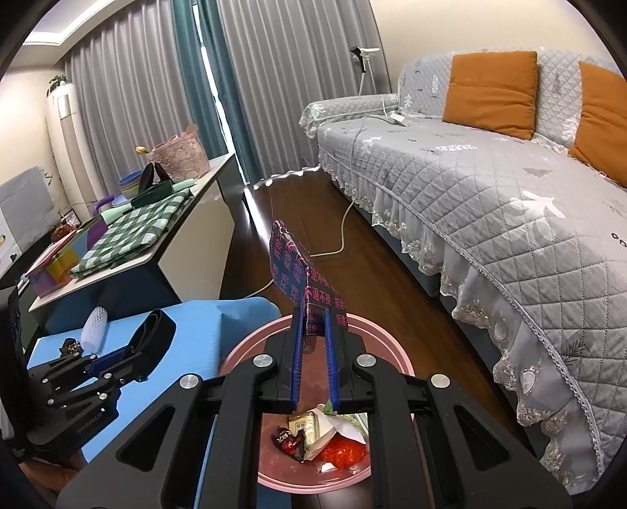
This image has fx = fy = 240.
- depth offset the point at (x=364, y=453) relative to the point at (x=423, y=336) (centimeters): -21.7
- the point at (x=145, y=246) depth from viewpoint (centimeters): 31.5
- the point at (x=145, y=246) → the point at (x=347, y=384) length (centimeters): 37.3
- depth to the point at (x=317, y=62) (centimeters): 156.4
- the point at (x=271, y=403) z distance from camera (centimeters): 6.4
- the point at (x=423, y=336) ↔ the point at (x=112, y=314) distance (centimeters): 71.2
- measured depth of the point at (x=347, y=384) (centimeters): 7.0
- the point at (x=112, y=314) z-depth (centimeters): 34.2
